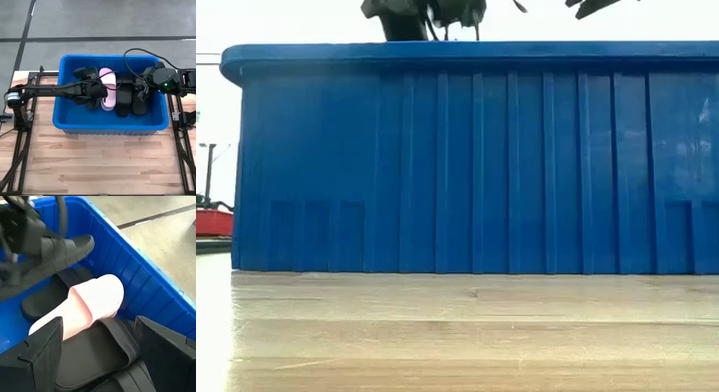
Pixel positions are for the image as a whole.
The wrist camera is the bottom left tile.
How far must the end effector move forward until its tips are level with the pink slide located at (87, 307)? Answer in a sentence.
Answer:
Moving straight along its axis, the tool tip reaches the level of the pink slide located at (87, 307) after 24.9 cm.
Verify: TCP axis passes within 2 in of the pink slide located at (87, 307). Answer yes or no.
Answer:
no
